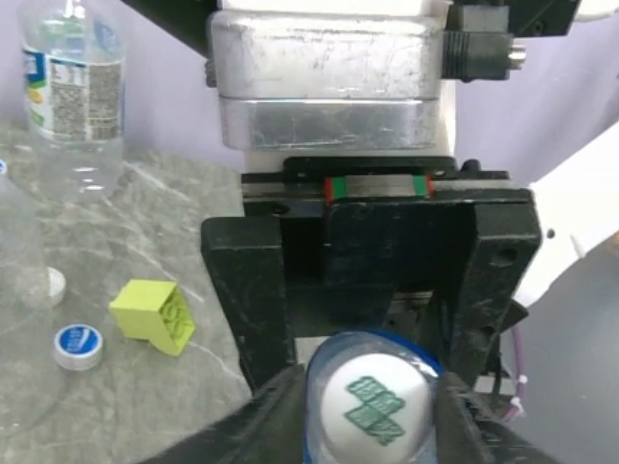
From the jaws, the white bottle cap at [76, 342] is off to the left as seen in the photo.
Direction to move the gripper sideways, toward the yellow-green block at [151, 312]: left.
